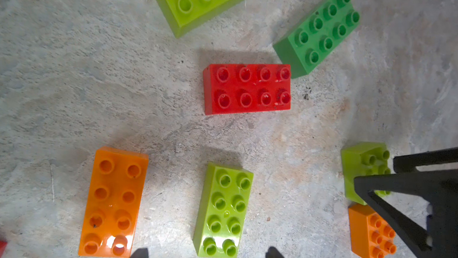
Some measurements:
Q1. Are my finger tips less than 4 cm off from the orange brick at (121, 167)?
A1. No.

